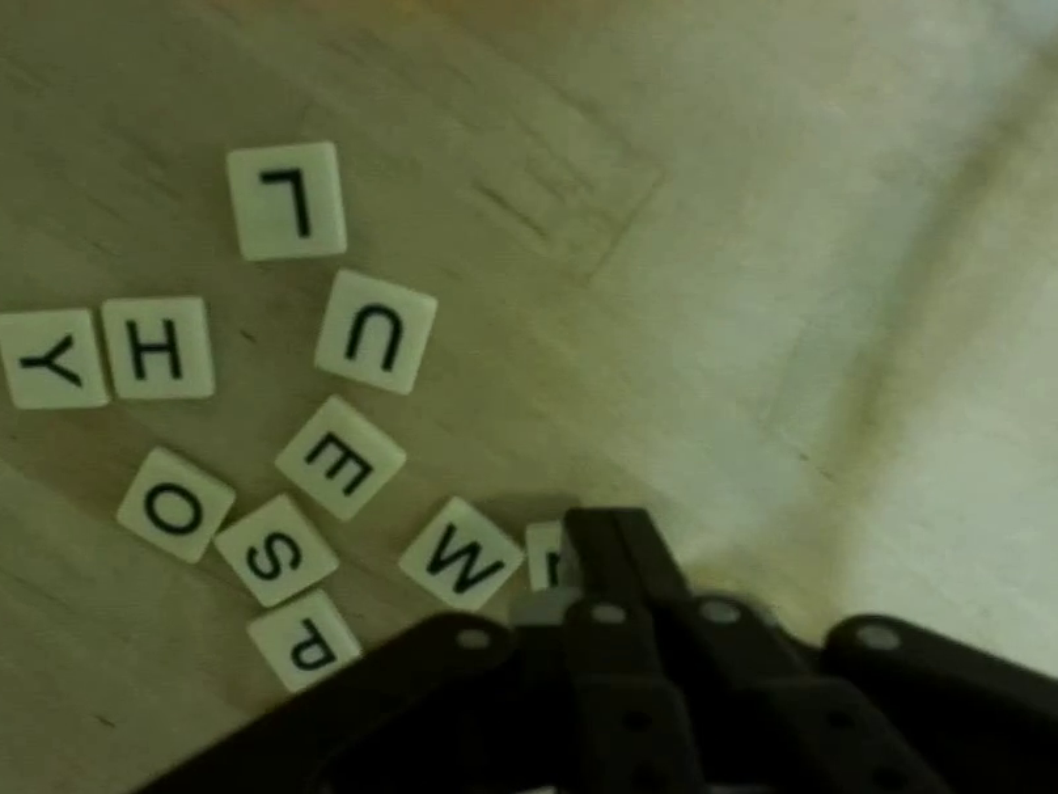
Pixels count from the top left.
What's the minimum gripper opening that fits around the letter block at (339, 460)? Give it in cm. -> 2
